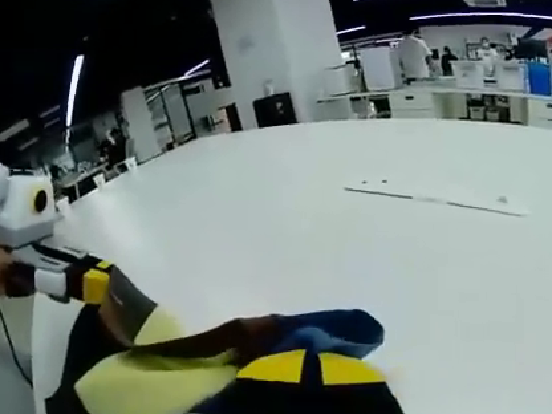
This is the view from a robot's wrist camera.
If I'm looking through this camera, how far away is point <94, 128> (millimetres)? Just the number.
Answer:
5191
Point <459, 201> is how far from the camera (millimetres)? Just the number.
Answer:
332
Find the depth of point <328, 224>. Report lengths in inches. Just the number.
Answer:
14.7
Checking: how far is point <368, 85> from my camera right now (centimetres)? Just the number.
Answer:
216.8
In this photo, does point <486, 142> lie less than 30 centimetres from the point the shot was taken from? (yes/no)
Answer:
No.
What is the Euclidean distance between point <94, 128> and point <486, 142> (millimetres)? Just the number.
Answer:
6784
